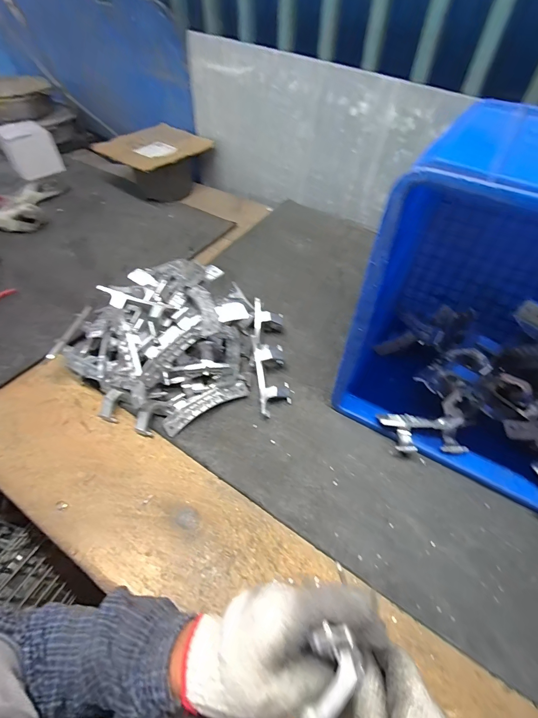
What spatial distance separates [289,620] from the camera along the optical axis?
250mm

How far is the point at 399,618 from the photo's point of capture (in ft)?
1.37

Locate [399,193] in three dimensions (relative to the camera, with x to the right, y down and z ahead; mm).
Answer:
(119, -151, 306)

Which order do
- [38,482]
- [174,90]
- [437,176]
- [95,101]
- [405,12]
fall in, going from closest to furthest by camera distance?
[437,176] < [38,482] < [405,12] < [174,90] < [95,101]

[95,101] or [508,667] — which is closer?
[508,667]

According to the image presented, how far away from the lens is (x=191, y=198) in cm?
108.0

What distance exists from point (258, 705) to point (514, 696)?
32.7cm

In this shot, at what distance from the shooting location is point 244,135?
3.158ft

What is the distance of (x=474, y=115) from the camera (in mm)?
405

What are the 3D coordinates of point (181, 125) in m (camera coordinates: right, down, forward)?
(-0.289, -0.769, 1.103)

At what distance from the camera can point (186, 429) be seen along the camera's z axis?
0.57 meters

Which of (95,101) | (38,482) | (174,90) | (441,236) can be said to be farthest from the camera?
(95,101)

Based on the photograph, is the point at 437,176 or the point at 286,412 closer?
the point at 437,176

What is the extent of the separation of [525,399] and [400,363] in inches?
7.95

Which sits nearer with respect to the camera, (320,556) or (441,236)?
(320,556)

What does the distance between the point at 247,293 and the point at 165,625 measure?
62.8 cm

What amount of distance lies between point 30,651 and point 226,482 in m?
0.27

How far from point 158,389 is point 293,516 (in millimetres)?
297

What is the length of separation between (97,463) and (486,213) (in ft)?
2.40

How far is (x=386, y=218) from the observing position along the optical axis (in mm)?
329

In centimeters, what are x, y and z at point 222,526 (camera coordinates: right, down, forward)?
(-6.7, 24.0, 47.9)

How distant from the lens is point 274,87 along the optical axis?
0.85 m

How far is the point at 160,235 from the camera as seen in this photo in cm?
95.6
